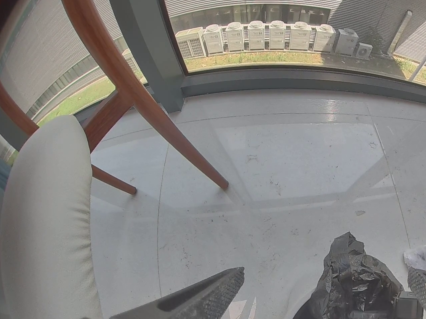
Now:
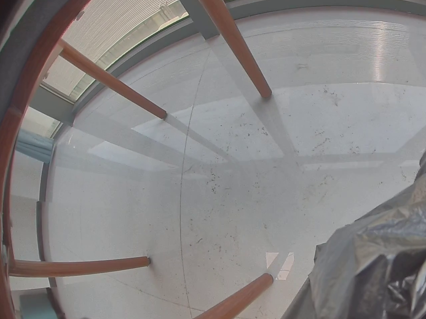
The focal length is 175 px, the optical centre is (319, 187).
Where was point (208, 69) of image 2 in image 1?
[172, 151]
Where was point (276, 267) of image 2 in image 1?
out of view
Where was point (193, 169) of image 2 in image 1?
[167, 247]
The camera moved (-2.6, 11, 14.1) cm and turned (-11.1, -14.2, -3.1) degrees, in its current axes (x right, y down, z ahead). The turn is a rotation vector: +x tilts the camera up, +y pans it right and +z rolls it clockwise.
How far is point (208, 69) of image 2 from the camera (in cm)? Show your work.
Match in image 1: (172, 151)
Lens distortion: too large to triangulate
Estimated depth ≈ 40.2 cm
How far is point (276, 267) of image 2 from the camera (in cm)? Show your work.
Match in image 1: out of view, so can't triangulate
Estimated depth ≈ 33.6 cm
